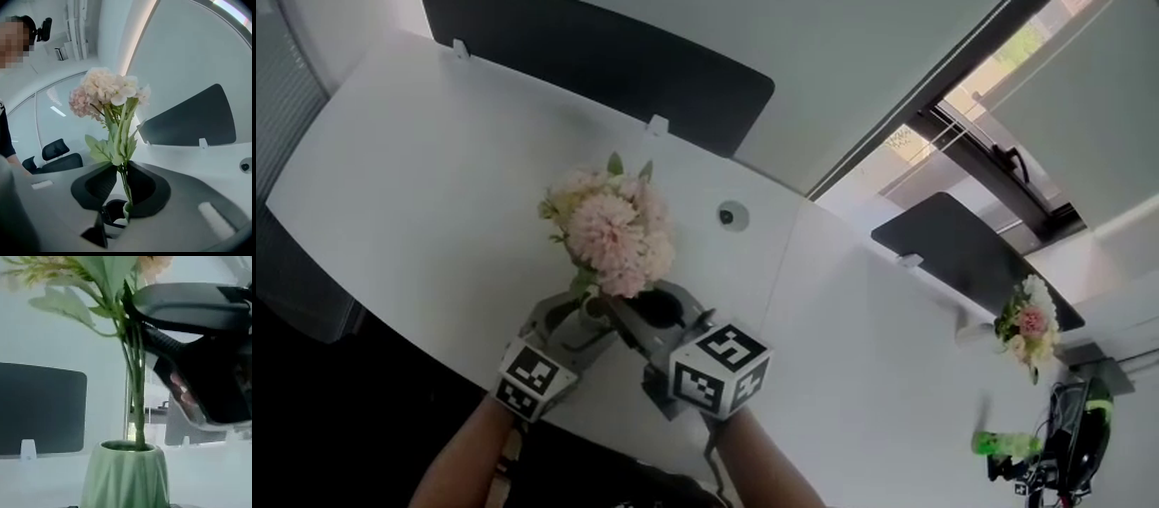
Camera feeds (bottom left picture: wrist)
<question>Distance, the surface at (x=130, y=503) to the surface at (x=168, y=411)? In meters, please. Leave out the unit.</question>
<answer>0.595</answer>
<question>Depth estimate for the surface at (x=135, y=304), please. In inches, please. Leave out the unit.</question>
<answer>3.9</answer>
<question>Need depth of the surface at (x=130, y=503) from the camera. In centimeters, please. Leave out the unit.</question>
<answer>5.6</answer>
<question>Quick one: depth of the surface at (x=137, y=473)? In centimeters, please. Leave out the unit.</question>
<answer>6.2</answer>
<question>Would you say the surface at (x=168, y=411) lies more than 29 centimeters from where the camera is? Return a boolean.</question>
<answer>true</answer>
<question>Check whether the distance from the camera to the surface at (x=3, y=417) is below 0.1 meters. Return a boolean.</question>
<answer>false</answer>
